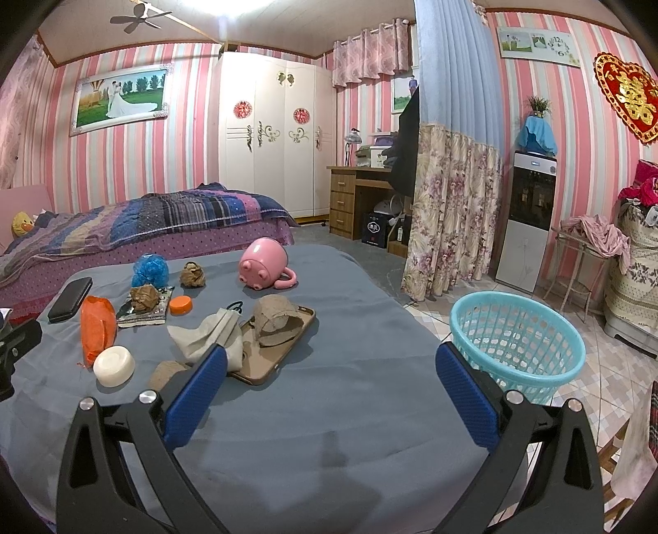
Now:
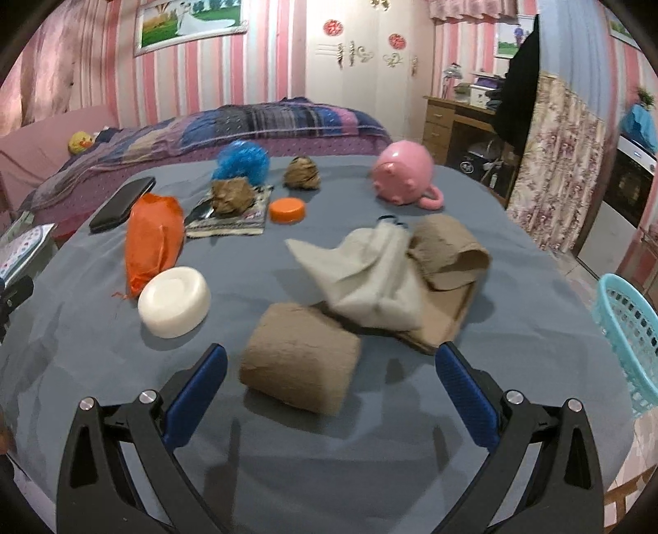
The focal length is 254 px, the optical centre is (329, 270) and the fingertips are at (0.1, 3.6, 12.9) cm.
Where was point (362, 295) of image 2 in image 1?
[199, 352]
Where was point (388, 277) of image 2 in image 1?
[216, 341]
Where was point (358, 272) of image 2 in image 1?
[199, 339]
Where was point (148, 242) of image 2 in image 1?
[95, 331]
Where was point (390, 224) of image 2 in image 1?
[226, 310]
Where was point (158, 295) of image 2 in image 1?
[104, 362]
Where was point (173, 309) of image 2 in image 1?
[114, 369]
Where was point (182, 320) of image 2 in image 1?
[119, 375]
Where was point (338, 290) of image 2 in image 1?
[188, 350]
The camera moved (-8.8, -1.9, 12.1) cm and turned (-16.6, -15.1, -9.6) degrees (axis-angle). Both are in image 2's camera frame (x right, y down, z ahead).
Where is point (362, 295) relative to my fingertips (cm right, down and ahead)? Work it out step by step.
In image 1: (199, 352)
Lens distortion: too large to triangulate
Estimated depth ≈ 13.7 cm
Right of the camera = (x − centre x) × depth / focal length = (362 − 329) × 13.7 / 254 = 1.8 cm
Down from the camera = (y − centre y) × depth / focal length = (295 − 270) × 13.7 / 254 = 1.3 cm
Offset = (right, down, depth) − fingertips = (1.8, 1.3, 13.7) − (0.1, 3.6, 12.9) = (1.7, -2.3, 0.8) cm
Between the fingers? no
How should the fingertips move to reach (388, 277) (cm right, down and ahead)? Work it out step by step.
In image 1: (216, 341)
Lens distortion: too large to triangulate
Estimated depth ≈ 14.7 cm
Right of the camera = (x − centre x) × depth / focal length = (388 − 329) × 14.7 / 254 = 3.4 cm
Down from the camera = (y − centre y) × depth / focal length = (277 − 270) × 14.7 / 254 = 0.4 cm
Offset = (right, down, depth) − fingertips = (3.4, 0.4, 14.7) − (0.1, 3.6, 12.9) = (3.3, -3.2, 1.8) cm
Between the fingers? no
